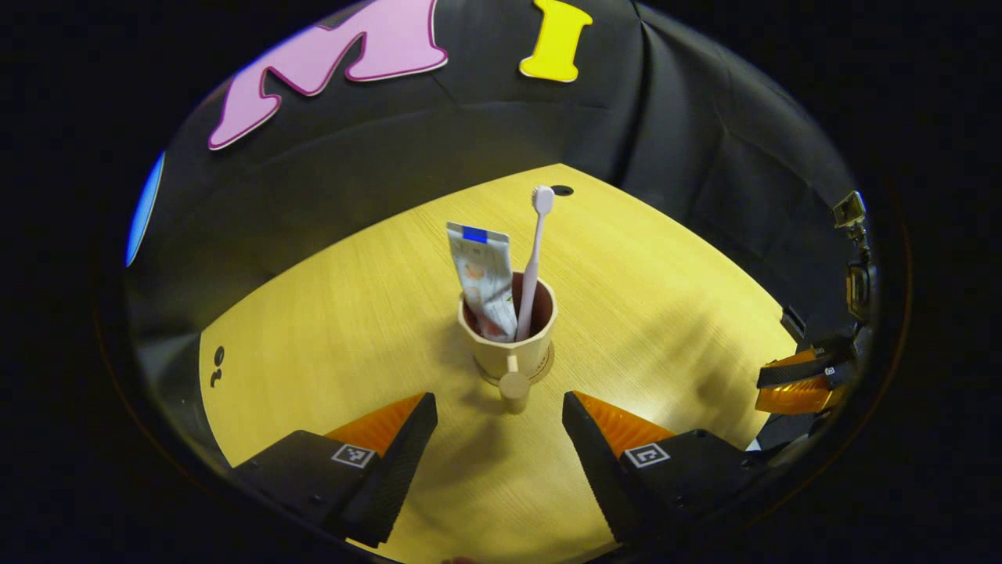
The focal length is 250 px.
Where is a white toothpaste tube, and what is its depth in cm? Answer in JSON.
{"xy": [478, 245], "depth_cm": 15.6}
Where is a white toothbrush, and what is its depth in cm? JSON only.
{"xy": [523, 319], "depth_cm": 20.7}
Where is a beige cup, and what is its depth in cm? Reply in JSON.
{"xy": [523, 357], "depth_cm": 19.1}
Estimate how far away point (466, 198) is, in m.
0.480
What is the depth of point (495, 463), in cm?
18.7
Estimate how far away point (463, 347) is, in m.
0.273
